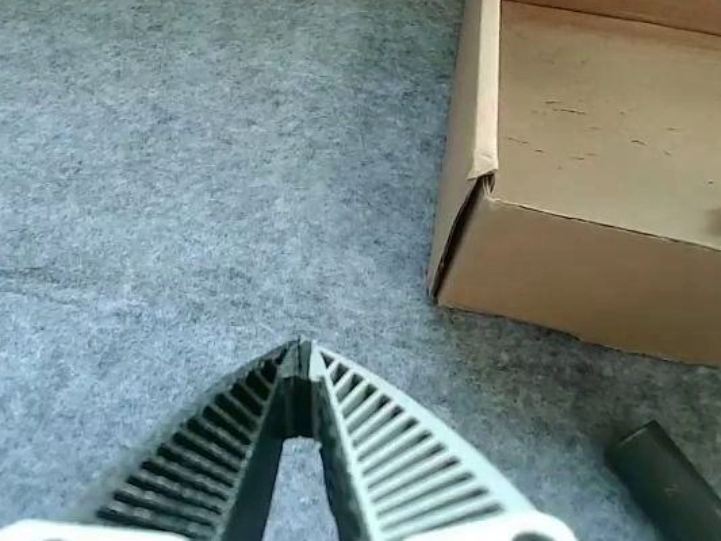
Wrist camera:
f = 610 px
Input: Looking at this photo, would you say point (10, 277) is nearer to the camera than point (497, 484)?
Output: Nope
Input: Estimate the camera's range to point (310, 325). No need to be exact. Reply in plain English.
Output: I'd estimate 19 cm.
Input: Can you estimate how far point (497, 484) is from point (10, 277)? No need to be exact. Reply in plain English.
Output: ~16 cm
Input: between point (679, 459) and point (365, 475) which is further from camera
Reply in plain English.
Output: Point (679, 459) is farther.
